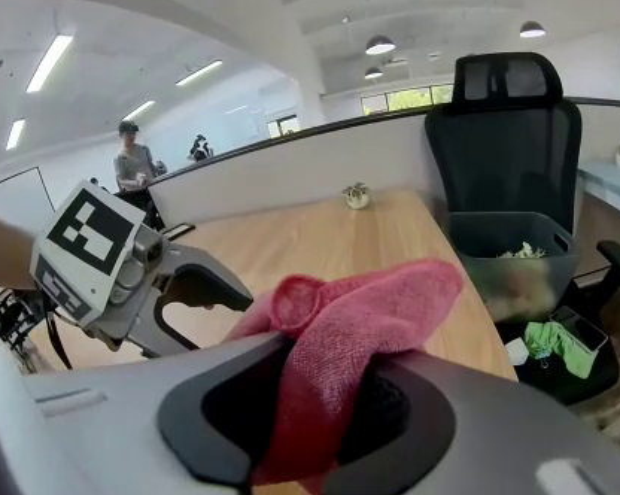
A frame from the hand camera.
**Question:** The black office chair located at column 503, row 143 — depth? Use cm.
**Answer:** approximately 51.6 cm

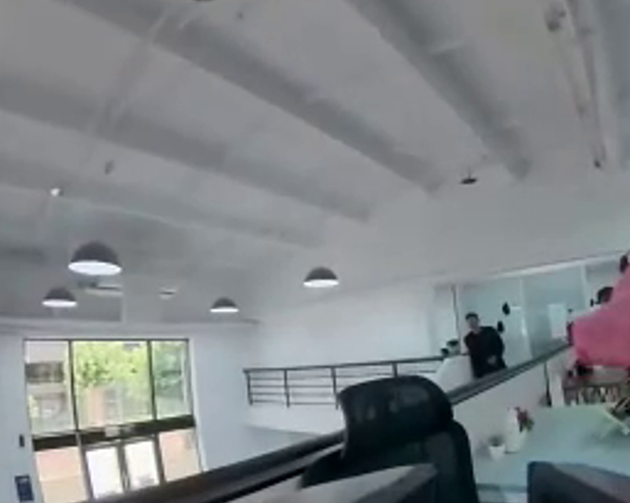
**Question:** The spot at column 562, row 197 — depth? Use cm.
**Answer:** approximately 448.4 cm

